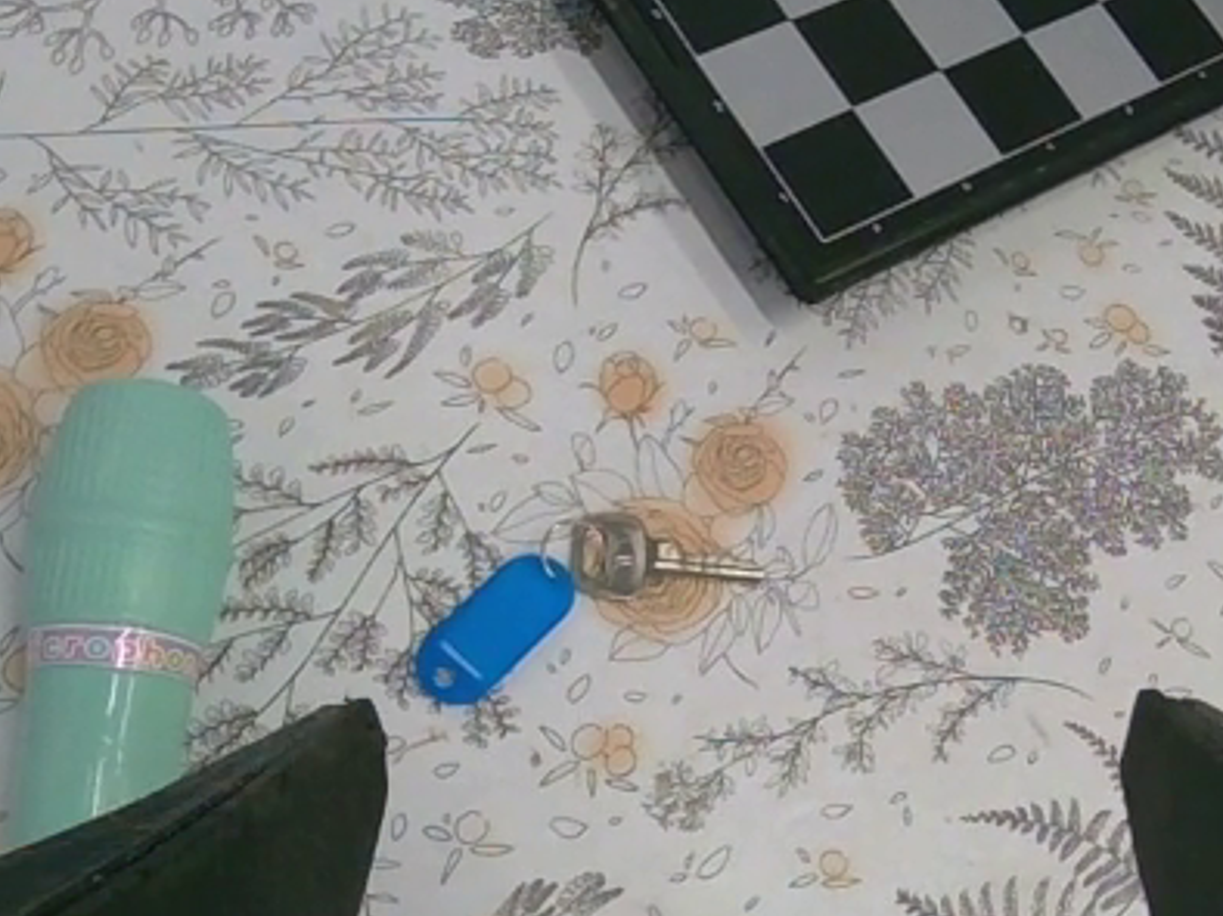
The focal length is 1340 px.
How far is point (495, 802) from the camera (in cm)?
33.8
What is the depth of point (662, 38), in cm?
40.2
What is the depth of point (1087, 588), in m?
0.40
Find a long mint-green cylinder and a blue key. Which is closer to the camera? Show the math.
Long mint-green cylinder: pixel (135, 476), depth ≈ 30.3 cm
Blue key: pixel (516, 607), depth ≈ 35.0 cm
Depths: 30.3 < 35.0
Closer: long mint-green cylinder
